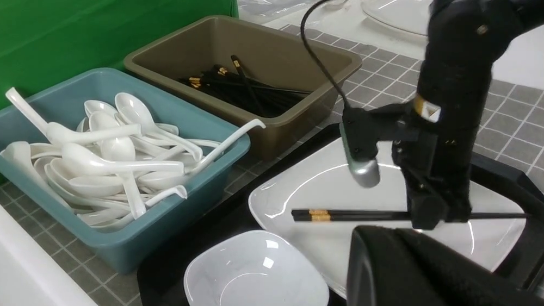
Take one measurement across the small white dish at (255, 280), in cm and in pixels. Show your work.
Physical size ≈ 13.4 cm
Opposite edges: (184, 275), (321, 275)
Size in the image = 321 − 184 = 137 px
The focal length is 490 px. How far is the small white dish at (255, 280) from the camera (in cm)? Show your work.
Distance = focal length × physical size / size in the image = 490 × 13.4 / 137 = 47.9 cm
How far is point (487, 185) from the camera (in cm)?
58.9
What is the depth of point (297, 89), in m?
0.794
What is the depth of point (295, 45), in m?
0.783
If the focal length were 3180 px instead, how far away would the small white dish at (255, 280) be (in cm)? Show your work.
Distance = focal length × physical size / size in the image = 3180 × 13.4 / 137 = 311.0 cm
